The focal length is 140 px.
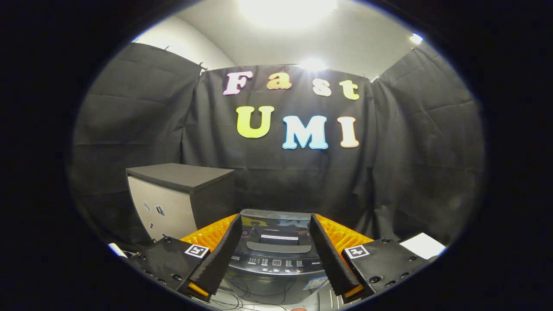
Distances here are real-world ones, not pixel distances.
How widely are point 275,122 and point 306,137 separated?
27.2cm

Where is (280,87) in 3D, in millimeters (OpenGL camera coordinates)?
(1, 695, -1037)

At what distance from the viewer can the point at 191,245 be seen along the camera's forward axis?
0.201 ft

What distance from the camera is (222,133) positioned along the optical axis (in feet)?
3.337

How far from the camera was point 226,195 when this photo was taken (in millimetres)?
441

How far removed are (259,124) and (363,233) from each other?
4.499 ft

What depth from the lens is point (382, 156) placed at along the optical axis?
81.8cm

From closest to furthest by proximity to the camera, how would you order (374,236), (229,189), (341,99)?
(229,189), (374,236), (341,99)

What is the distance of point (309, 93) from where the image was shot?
1010 mm

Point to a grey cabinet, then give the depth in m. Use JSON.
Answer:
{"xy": [181, 198], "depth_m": 0.258}

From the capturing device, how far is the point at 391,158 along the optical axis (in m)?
0.733

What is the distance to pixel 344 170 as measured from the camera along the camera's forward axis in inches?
38.58

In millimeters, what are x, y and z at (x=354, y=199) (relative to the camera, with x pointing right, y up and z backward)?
(614, -397, -994)

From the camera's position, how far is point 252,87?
3.446 ft

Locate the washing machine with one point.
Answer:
(276, 255)

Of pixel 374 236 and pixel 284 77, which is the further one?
pixel 284 77

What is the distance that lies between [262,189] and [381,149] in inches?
38.19

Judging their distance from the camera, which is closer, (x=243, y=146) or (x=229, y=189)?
(x=229, y=189)

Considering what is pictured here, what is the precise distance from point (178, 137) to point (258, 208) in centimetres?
93.2
